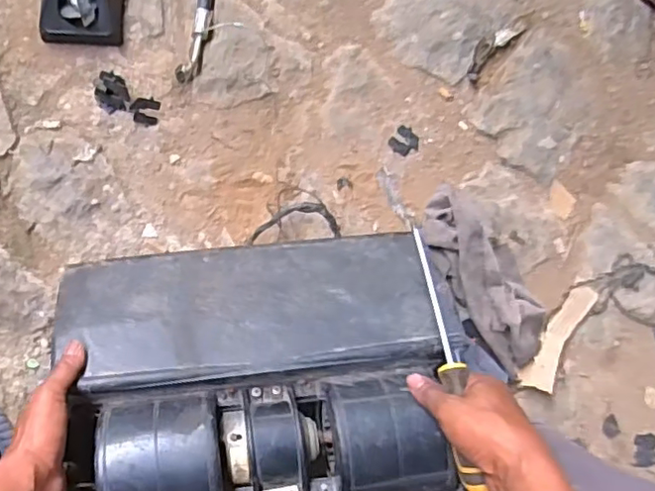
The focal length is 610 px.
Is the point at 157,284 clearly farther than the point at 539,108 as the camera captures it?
No

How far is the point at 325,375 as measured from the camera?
59.3 centimetres

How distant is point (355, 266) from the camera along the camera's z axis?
652 millimetres

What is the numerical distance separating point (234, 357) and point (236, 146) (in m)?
0.341

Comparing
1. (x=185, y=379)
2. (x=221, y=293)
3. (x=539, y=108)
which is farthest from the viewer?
(x=539, y=108)

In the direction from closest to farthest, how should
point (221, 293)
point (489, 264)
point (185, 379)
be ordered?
point (185, 379) < point (221, 293) < point (489, 264)

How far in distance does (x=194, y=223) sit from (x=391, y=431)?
38.7cm

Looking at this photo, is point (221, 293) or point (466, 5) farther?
point (466, 5)

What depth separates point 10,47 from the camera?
2.503ft

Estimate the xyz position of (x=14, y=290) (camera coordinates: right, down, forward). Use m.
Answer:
(-0.373, 0.054, 0.692)

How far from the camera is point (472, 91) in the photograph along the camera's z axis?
0.886m

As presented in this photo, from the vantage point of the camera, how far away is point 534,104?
878 millimetres

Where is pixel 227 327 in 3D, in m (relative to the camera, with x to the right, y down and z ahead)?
(-0.098, 0.079, 0.580)

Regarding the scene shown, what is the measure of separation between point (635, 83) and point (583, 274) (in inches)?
11.46

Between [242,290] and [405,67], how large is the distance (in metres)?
0.435

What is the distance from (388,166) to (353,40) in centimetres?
18.2

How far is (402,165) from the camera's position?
85.5 centimetres

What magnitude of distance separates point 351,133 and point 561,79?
30.3 cm

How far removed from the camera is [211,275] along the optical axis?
0.628 meters

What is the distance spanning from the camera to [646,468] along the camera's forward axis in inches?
33.43

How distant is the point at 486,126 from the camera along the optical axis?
34.66 inches

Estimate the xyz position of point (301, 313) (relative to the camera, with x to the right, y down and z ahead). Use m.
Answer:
(-0.027, 0.067, 0.594)

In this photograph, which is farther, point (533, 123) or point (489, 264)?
point (533, 123)
